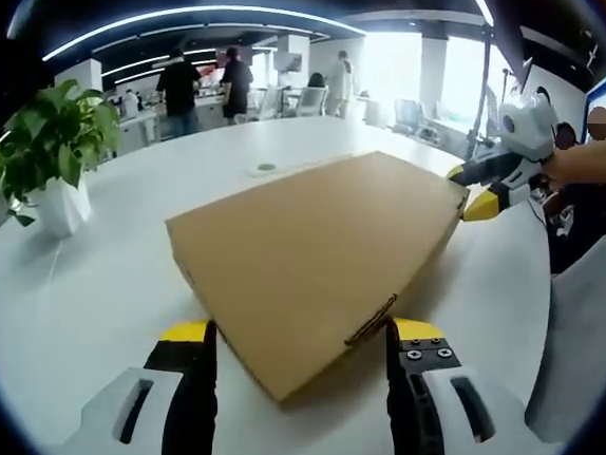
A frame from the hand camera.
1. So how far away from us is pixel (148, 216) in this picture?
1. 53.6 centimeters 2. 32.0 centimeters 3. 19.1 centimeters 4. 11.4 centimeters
2
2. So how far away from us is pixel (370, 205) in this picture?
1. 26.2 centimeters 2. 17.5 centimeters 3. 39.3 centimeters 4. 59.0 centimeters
2
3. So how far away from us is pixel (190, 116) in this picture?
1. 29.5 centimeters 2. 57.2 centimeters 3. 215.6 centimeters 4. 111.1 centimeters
3
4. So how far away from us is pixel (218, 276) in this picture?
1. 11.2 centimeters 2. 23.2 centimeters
1
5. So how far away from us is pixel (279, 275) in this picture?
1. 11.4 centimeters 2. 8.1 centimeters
1
